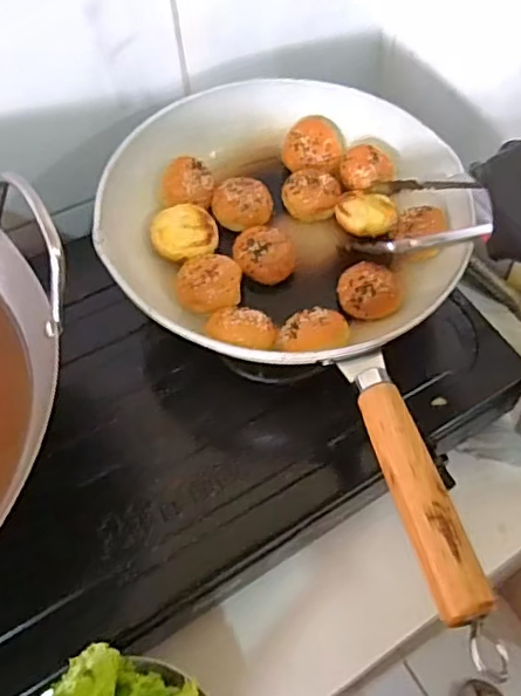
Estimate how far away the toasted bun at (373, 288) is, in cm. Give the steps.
Edges: (336, 290), (402, 290)
True size ≈ 5.7 cm
Size in the image = 402 - 336 = 66 px
Focal length ≈ 650 px
Distance from the camera = focal length * true size / size in the image = 650 * 5.7 / 66 = 56.1 cm
